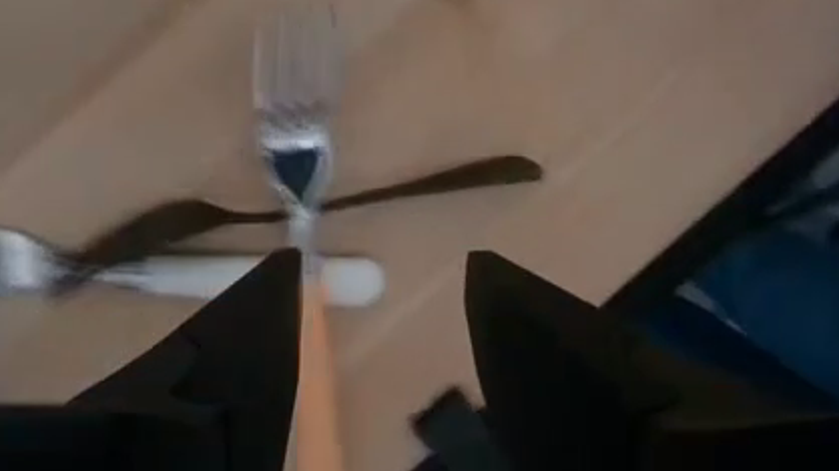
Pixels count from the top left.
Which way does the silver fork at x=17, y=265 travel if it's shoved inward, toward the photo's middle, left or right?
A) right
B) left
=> A
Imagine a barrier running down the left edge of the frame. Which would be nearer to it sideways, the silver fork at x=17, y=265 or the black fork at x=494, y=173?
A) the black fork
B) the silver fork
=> B
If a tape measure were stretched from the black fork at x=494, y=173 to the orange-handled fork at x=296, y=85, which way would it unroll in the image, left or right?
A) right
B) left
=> B
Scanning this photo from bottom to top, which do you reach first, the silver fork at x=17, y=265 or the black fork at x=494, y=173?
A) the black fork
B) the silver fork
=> B
